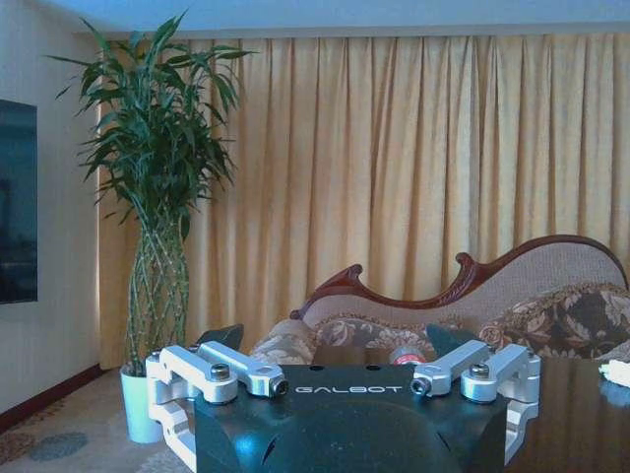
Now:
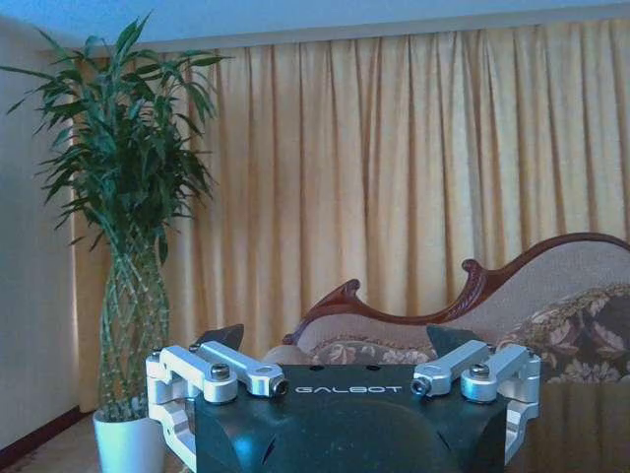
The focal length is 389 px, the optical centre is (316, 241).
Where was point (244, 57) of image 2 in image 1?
[266, 49]
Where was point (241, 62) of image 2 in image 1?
[263, 54]
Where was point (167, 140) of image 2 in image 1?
[195, 127]
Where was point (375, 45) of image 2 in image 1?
[390, 45]
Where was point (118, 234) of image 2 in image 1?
[148, 211]
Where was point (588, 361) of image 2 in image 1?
[557, 348]
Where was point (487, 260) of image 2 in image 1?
[480, 254]
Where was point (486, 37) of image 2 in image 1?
[496, 44]
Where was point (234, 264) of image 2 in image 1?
[247, 243]
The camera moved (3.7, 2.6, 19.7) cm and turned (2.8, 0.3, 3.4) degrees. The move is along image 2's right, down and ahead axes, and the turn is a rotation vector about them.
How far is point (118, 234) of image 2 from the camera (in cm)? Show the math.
Same point in image 1: (148, 211)
Lens distortion: small
With the camera's turn undone = (148, 211) rotated by (-2.8, -0.3, -3.4) degrees = (145, 240)
Parallax in x = 145 − 118 = 27 px
Pixels from centre = 145 − 316 = -171 px
Depth = (focal length × move right − pixels from centre × move ahead) ÷ parallax = (389 × 3.7 − (-171) × 19.7) ÷ 27 = (1439.3 − (-3368.7)) ÷ 27 = 4808 ÷ 27 = 178.1 cm
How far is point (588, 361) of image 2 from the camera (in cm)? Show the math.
Same point in image 1: (557, 348)
Lens distortion: small
With the camera's turn undone = (557, 348) rotated by (-2.8, -0.3, -3.4) degrees = (564, 354)
Parallax in x = 564 − 588 = -24 px
Pixels from centre = 564 − 316 = 248 px
Depth = (focal length × move right − pixels from centre × move ahead) ÷ parallax = (389 × 3.7 − 248 × 19.7) ÷ (-24) = (1439.3 − 4885.6) ÷ (-24) = -3446.3 ÷ (-24) = 143.6 cm
